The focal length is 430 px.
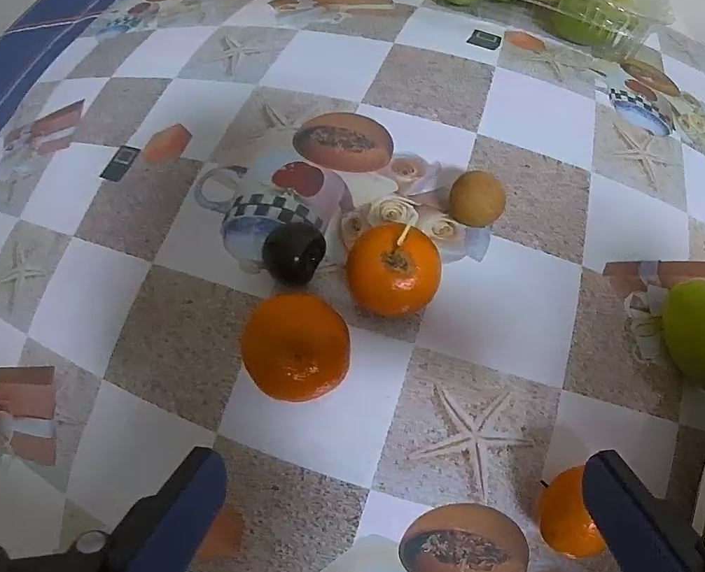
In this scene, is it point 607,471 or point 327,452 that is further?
point 327,452

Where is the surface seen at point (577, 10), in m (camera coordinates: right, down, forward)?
(0.149, -0.200, 0.226)

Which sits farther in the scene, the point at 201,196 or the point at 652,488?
the point at 201,196

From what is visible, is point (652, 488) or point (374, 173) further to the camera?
point (374, 173)

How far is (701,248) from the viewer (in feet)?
0.607

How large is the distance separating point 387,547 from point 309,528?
0.105 ft

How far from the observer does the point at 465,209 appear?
18.3cm

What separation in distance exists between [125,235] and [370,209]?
131mm

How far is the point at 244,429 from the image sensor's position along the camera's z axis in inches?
6.56

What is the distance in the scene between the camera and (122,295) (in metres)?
0.195

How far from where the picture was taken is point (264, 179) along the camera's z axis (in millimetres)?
213

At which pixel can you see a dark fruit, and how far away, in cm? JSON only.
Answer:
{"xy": [294, 253], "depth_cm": 17.4}

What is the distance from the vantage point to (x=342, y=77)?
0.240 meters

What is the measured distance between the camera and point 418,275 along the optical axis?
158 millimetres

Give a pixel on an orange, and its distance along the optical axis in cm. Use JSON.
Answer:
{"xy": [572, 512], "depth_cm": 12.0}

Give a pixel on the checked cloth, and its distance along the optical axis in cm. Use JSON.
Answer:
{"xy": [64, 197], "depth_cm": 22.4}

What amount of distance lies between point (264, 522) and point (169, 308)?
105mm

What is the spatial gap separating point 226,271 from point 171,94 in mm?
146

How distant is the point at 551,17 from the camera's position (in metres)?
0.248

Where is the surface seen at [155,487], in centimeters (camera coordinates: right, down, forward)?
(-8.8, 8.4, 15.8)

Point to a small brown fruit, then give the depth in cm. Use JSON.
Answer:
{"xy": [477, 198], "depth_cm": 18.0}
